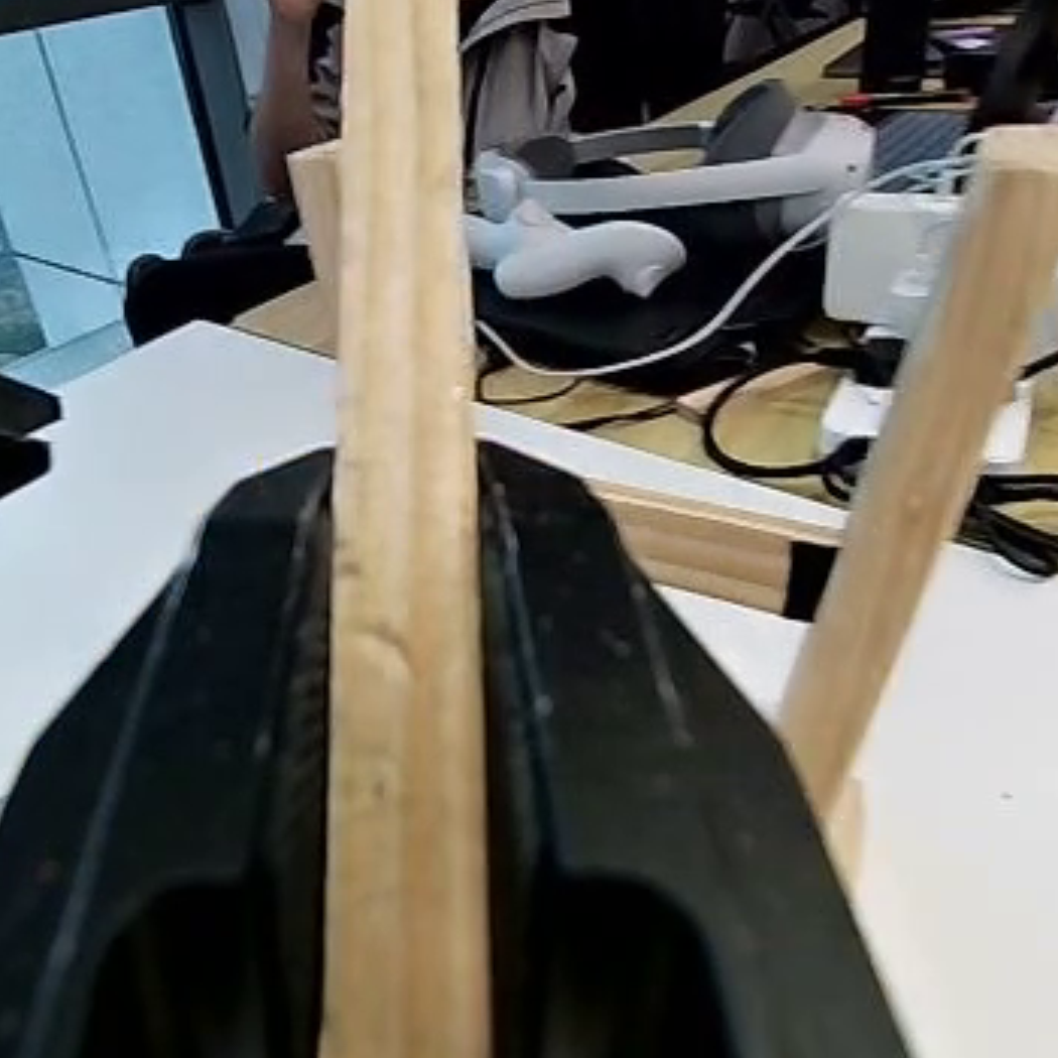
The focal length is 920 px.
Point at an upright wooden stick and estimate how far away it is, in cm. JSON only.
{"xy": [403, 176], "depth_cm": 9.1}
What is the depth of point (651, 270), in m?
0.64
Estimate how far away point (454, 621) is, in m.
0.07
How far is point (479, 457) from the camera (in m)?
0.08
